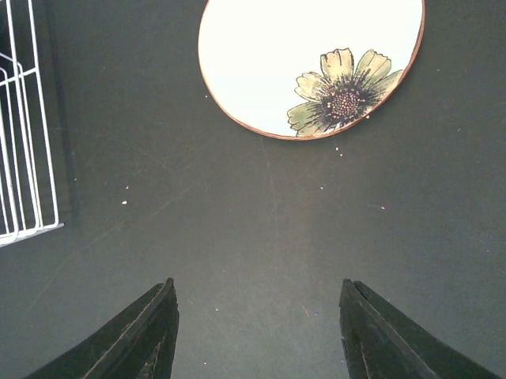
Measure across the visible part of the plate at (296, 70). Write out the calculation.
Actual size ~ 18.6 cm
Opposite edges: (201, 69), (408, 69)
Apparent size = 408 - 201 = 207 px
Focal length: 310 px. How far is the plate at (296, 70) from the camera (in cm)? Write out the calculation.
Depth = focal length * actual size / apparent size = 310 * 18.6 / 207 = 27.9 cm
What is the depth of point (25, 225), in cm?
40.4
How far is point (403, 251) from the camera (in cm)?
27.0
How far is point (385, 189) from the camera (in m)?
0.275
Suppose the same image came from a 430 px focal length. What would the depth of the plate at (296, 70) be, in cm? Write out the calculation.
Depth = focal length * actual size / apparent size = 430 * 18.6 / 207 = 38.6 cm
